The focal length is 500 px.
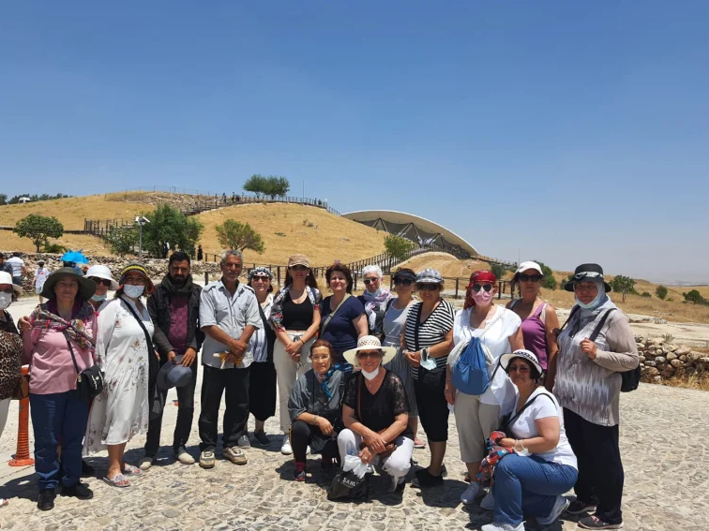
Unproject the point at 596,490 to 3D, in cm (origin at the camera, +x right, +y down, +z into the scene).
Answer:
(183, 170, 380)

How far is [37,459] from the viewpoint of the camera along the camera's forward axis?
12.3ft

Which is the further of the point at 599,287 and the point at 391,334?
the point at 391,334

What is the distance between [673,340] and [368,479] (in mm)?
13447

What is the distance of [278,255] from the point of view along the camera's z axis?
5246 centimetres

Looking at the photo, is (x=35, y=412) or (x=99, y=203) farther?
(x=99, y=203)

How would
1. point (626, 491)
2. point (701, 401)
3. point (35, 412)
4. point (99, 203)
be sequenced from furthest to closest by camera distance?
point (99, 203) → point (701, 401) → point (626, 491) → point (35, 412)

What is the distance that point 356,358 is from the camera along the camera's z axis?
4334 mm

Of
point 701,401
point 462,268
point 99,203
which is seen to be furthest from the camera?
point 99,203

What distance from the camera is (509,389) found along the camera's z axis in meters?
3.85

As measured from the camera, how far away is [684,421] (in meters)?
6.79

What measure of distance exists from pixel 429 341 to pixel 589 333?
1222 millimetres

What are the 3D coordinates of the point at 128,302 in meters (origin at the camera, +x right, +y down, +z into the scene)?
(-1.97, 0.32, 4.25)

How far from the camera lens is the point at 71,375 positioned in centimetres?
377

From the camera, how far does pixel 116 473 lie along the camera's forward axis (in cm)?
422

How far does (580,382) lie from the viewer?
12.4 feet

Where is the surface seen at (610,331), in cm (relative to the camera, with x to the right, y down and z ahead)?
(186, 49, 367)

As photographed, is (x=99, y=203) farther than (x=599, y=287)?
Yes

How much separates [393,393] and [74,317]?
2662 mm

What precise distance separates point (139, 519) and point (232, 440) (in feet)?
4.30

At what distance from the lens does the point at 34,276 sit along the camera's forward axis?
71.0 feet

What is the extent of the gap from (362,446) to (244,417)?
1.39 meters

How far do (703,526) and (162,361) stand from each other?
15.1ft
